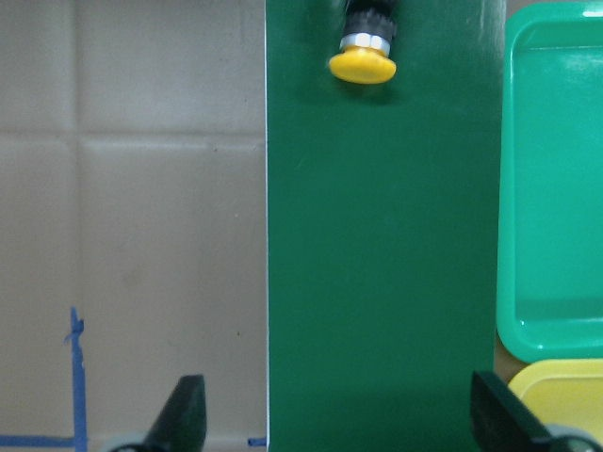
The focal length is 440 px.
Q: Where along the depth axis is the spot at <259, 174>, counting from the camera (inches)?
A: 13
Q: Where along the depth axis is the spot at <363, 401>, counting from the camera (inches)?
A: 11
Q: Where along the depth axis is the spot at <411, 384>, counting from the camera (inches)?
A: 11
Q: Where along the depth axis is the spot at <77, 104>, counting from the camera (inches)?
A: 13
